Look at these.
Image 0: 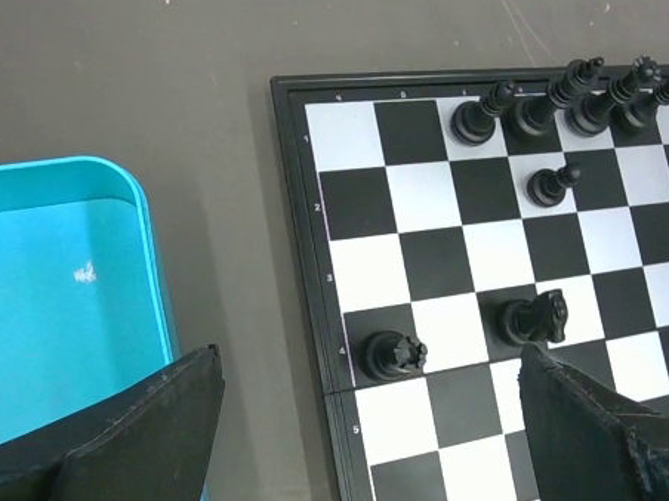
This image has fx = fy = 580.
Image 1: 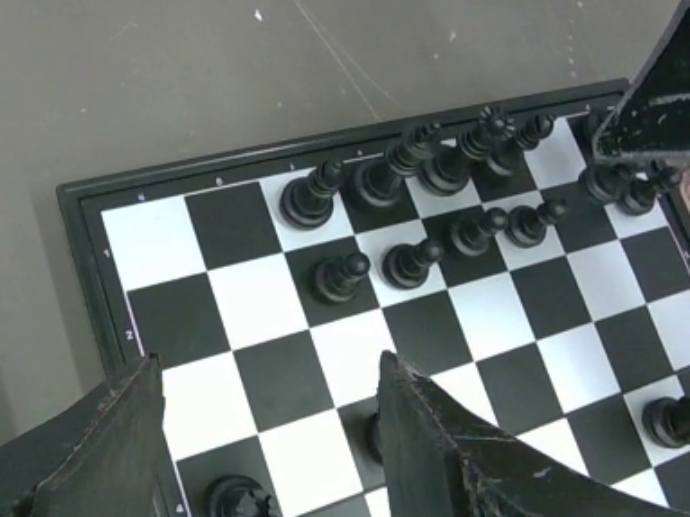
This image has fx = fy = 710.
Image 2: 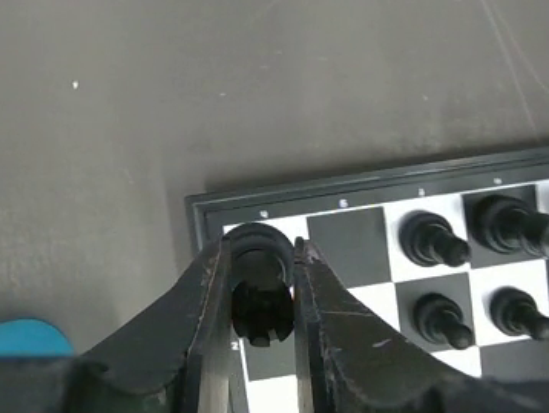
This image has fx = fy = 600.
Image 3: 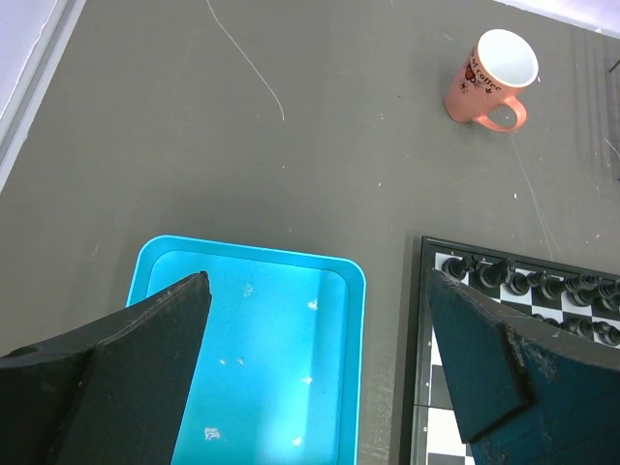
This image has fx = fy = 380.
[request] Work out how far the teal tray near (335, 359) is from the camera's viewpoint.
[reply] about 34.7 cm
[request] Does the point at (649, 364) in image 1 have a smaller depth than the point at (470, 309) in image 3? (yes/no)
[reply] no
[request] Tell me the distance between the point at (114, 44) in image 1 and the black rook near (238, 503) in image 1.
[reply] about 22.2 cm
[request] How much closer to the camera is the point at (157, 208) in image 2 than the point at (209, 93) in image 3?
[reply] 12.4 cm
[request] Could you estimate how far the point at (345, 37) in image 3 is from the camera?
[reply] about 46.2 cm
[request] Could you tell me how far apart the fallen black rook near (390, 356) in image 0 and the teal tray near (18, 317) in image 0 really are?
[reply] about 16.7 cm
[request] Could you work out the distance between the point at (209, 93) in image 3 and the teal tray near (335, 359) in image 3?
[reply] about 30.2 cm
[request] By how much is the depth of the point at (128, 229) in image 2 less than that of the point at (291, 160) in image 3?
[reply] 11.9 cm
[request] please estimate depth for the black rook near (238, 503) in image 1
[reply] about 25.7 cm
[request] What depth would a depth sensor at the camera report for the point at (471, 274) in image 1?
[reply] about 34.0 cm
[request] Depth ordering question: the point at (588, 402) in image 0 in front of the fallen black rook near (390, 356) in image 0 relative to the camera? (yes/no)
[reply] yes
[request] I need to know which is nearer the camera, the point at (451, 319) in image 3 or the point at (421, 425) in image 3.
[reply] the point at (451, 319) in image 3
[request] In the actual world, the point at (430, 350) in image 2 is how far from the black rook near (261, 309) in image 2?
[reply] about 15.8 cm
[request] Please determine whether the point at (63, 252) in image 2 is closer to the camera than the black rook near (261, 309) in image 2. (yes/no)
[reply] no
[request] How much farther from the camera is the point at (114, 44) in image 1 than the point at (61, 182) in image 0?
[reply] 8.4 cm
